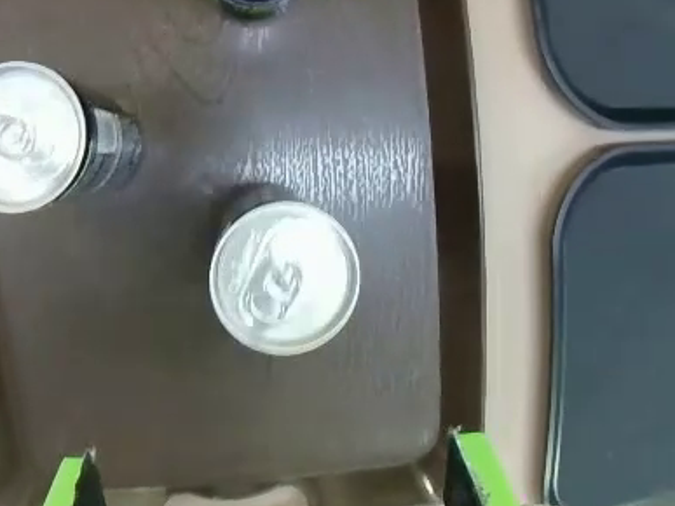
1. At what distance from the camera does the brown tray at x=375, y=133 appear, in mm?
Roughly 330 mm.
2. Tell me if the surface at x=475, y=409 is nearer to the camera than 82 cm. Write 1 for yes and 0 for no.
1
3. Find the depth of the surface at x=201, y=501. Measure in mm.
Close to 348 mm.
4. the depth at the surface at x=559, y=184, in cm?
Estimated at 35.2 cm.
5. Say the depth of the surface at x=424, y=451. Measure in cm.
About 36.6 cm.
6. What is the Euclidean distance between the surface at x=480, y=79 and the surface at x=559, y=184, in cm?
It comes to 7.6 cm.
